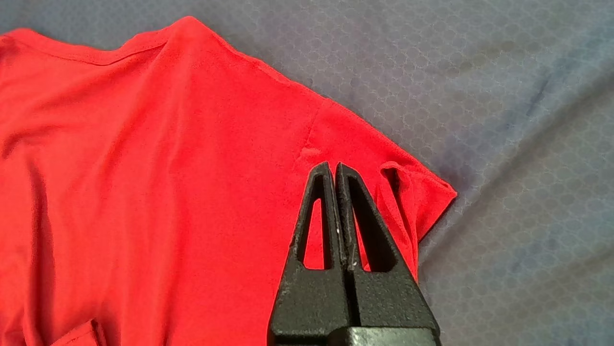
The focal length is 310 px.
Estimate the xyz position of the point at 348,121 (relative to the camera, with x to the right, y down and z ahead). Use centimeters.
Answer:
(2.7, -3.5, 20.6)

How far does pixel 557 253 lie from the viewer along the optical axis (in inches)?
6.91

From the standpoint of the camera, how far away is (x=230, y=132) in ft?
0.766

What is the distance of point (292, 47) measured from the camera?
0.744 ft

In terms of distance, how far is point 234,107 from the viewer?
0.764 ft

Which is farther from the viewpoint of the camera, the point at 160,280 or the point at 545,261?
the point at 160,280

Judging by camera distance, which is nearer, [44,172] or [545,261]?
[545,261]

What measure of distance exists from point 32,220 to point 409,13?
365 millimetres

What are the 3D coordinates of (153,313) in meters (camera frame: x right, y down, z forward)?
(-0.119, 0.107, 0.236)

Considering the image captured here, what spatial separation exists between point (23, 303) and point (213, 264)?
0.678 feet

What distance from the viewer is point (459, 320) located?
18.9cm

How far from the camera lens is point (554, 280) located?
0.176 metres

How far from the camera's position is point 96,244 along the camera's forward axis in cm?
26.6

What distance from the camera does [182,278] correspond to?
237 millimetres

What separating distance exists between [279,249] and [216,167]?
3.06 inches

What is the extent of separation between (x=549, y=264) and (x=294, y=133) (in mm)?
176

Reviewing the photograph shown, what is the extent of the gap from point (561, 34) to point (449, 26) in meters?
0.062

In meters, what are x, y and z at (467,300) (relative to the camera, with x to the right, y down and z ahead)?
(0.098, 0.077, 0.188)

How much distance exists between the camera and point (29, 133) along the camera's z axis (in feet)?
0.952

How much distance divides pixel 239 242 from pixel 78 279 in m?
0.164

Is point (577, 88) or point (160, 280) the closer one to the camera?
point (577, 88)
